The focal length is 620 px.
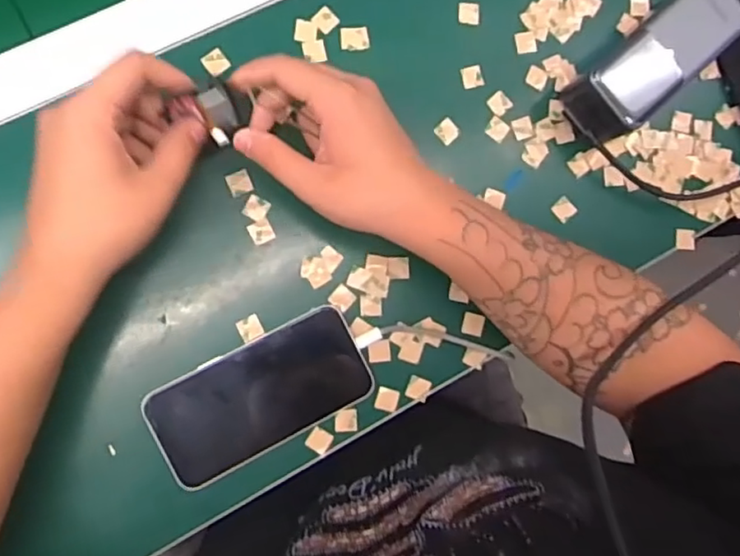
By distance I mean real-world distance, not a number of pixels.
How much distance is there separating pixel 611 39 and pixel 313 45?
9.21 inches

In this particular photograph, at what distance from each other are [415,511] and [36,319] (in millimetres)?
228

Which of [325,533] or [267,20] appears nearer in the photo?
[325,533]

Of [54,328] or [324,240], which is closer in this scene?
[54,328]

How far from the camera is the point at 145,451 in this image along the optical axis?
418 mm

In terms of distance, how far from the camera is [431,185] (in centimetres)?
37.5

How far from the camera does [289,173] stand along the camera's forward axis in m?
0.364

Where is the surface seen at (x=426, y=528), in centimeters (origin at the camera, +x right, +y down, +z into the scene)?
(2.9, 12.9, 31.8)

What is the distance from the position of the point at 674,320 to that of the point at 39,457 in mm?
415

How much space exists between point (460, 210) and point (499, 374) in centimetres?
30.1

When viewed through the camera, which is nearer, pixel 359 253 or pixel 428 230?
pixel 428 230

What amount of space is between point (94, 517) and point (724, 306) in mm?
1286

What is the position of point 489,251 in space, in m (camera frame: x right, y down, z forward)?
(0.074, -0.017, 0.380)

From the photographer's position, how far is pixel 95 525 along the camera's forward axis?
395 millimetres

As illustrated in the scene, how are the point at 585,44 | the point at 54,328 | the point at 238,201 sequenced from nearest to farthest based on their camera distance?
the point at 54,328 → the point at 238,201 → the point at 585,44

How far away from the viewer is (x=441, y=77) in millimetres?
456

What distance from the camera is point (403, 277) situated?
44.5cm

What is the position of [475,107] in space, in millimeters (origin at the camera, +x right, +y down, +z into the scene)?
(79, -128, 460)

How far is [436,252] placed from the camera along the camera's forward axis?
1.252ft

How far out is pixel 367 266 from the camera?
17.40 inches

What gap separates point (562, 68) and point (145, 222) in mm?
326

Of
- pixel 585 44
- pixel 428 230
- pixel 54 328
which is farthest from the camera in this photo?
pixel 585 44

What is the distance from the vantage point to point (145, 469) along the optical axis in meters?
0.416
